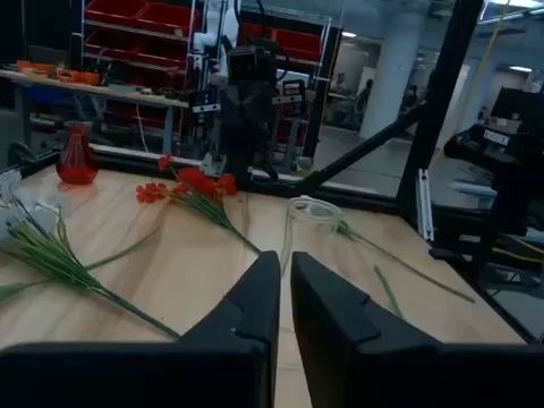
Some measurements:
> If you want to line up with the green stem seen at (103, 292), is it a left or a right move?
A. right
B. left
B. left
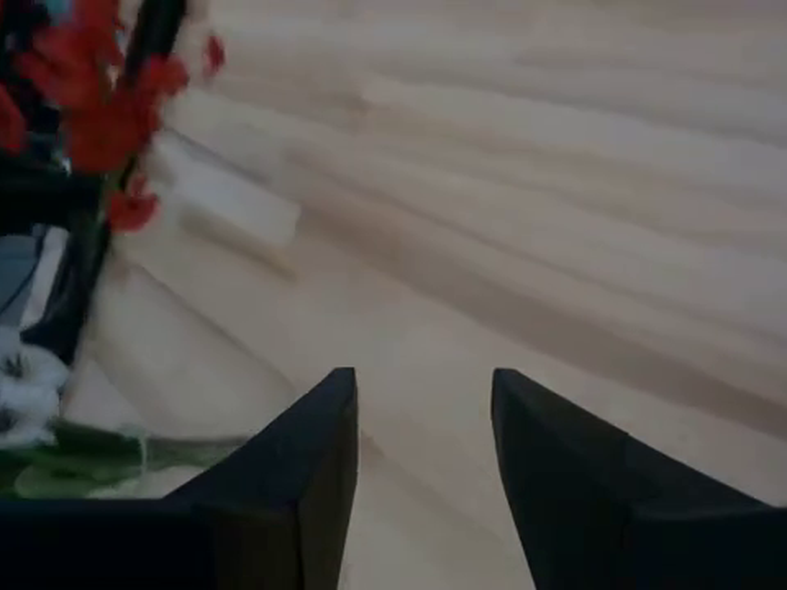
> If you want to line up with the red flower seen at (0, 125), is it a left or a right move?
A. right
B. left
B. left
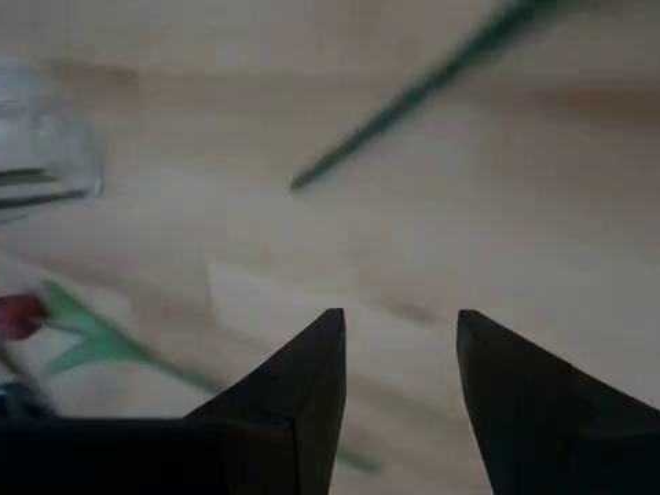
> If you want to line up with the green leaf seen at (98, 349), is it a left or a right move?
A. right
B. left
B. left
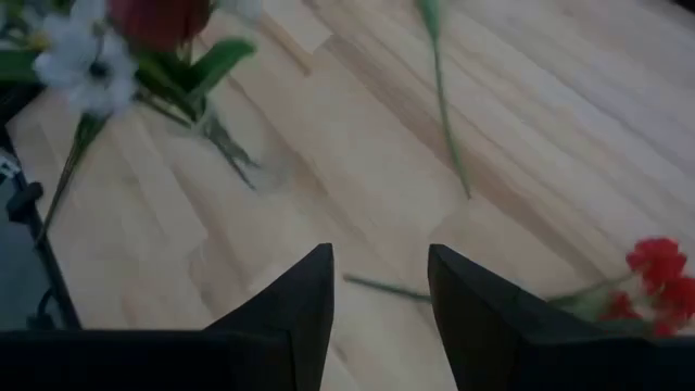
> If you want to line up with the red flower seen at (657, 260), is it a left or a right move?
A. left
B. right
B. right
